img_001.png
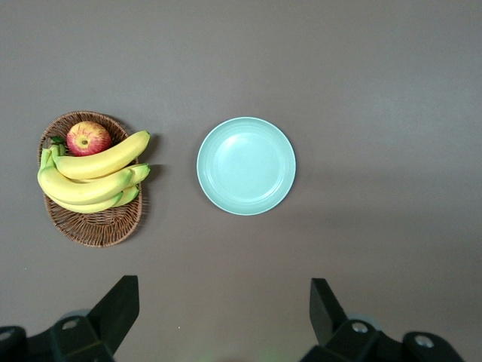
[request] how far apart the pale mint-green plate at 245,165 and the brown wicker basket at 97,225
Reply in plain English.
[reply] Measured point to point, the pale mint-green plate at 245,165 and the brown wicker basket at 97,225 are 0.347 m apart.
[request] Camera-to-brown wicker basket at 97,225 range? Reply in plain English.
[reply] From where the picture was taken, the brown wicker basket at 97,225 is about 0.630 m away.
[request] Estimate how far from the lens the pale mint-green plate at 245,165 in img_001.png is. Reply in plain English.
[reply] The camera is separated from the pale mint-green plate at 245,165 in img_001.png by 0.610 m.
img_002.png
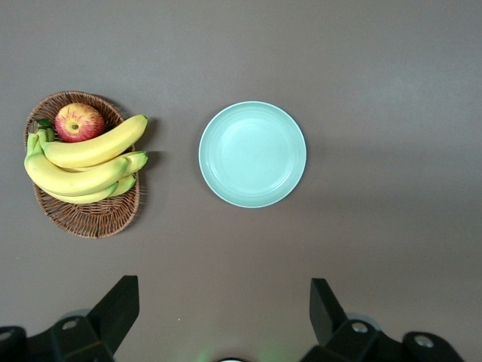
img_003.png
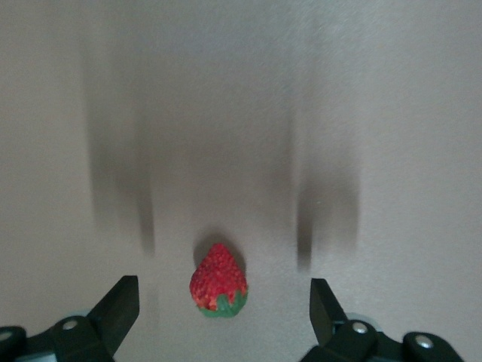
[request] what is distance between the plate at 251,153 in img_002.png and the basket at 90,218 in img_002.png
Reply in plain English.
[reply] The distance of the plate at 251,153 in img_002.png from the basket at 90,218 in img_002.png is about 0.352 m.
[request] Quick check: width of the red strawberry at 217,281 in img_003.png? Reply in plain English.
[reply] A grasp on the red strawberry at 217,281 in img_003.png requires a jaw opening of about 0.029 m.
